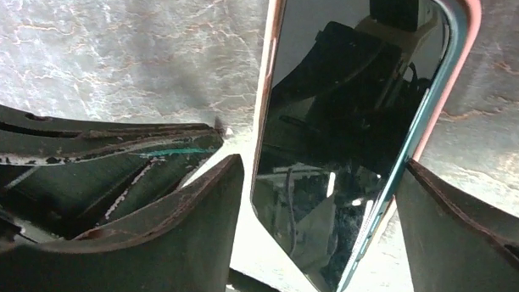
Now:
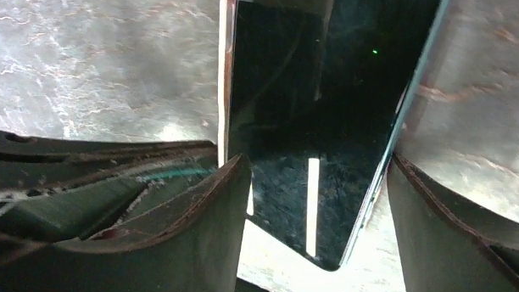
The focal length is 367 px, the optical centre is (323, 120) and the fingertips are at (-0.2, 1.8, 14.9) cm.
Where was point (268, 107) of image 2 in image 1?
[294, 117]
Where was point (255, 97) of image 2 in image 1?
[282, 109]
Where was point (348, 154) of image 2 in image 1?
[361, 164]
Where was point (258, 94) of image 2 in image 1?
[284, 108]
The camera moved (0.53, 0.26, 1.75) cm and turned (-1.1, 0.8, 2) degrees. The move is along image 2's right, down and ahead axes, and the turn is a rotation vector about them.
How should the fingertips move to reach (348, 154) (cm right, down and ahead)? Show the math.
Same point in image 1: (361, 164)
Lens distortion: small
With the camera's turn undone = (361, 164) rotated by (1.1, -0.8, -2) degrees = (357, 156)
Shift in x = 357 - 348 = 9 px, too small to triangulate
Depth by eye ≈ 14.4 cm
Right of the camera = (x - centre x) · depth / focal length = (348 - 323) · 14.4 / 367 = 1.0 cm
Down from the camera = (y - centre y) · depth / focal length = (154 - 120) · 14.4 / 367 = 1.3 cm
From the fingertips = (right, down, depth) - fingertips = (1.0, 1.3, 14.4) - (-0.2, 1.8, 14.9) = (1.2, -0.5, -0.5) cm
Between the fingers? yes
